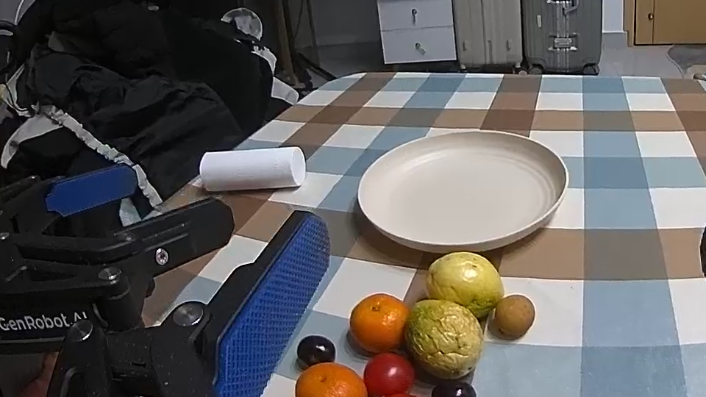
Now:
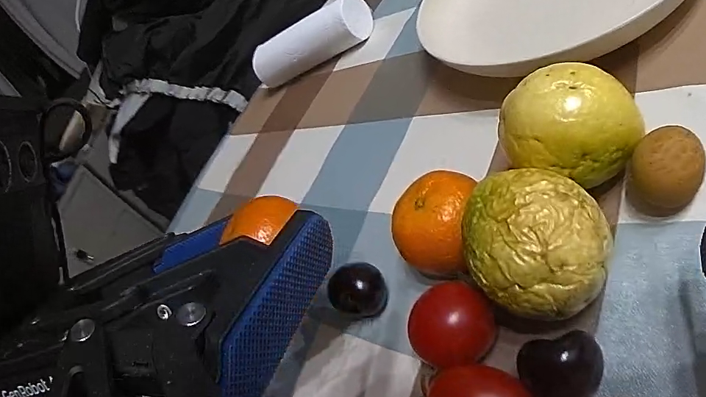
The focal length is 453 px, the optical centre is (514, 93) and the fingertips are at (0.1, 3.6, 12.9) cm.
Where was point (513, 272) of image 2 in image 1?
[440, 344]
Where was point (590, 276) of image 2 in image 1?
[474, 354]
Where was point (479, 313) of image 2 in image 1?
[407, 370]
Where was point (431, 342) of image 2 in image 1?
[379, 381]
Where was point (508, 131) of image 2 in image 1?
[435, 281]
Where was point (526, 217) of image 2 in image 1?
[449, 320]
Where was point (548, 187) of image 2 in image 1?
[459, 309]
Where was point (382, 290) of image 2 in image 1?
[334, 356]
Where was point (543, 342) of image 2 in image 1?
[446, 385]
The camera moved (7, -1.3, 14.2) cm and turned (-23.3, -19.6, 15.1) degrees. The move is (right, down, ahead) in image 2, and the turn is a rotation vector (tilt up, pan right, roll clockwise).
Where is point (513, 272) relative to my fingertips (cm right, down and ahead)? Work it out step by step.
In image 1: (440, 344)
Lens distortion: too large to triangulate
Depth by eye ≈ 12.4 cm
Right of the camera ≈ 0.0 cm
Down from the camera ≈ 5.2 cm
From the fingertips = (right, down, depth) - fingertips = (0.0, 5.2, 12.4) - (0.1, 3.6, 12.9) = (-0.1, 1.6, -0.5) cm
Between the fingers? maybe
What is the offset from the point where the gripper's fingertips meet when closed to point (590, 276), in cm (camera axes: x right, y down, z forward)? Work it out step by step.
In image 1: (474, 354)
Lens distortion: too large to triangulate
Depth by eye ≈ 12.5 cm
Right of the camera ≈ 2.2 cm
Down from the camera ≈ 5.4 cm
From the fingertips = (right, down, depth) - fingertips = (2.2, 5.4, 12.5) - (0.1, 3.6, 12.9) = (2.1, 1.8, -0.4) cm
Between the fingers? maybe
